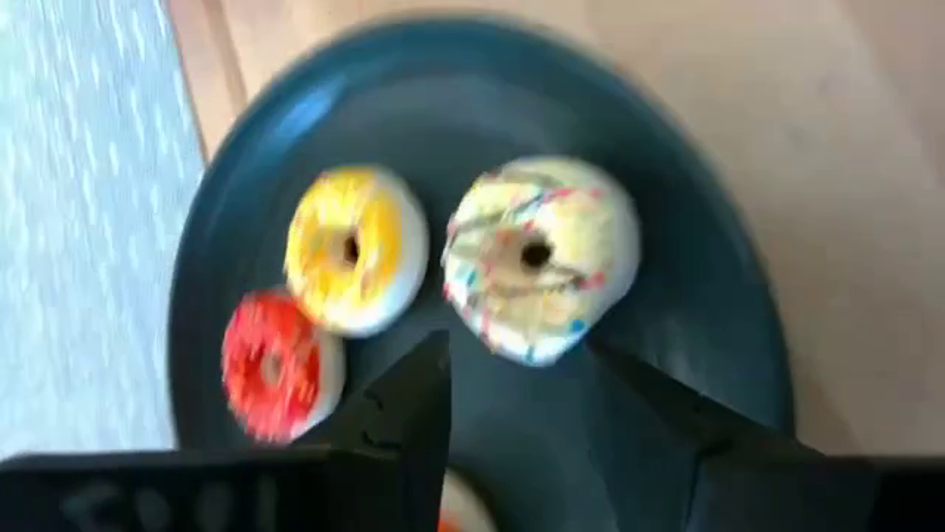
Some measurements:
| pre-approach TCP alignment for the paler small donut at column 356, row 249 | left: 5.3 centimetres and up: 0.5 centimetres |
| the black plate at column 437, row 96 from gripper fingertips | 9.7 centimetres |
| the paler small donut at column 356, row 249 forward distance from tips along the tool axis | 6.5 centimetres |
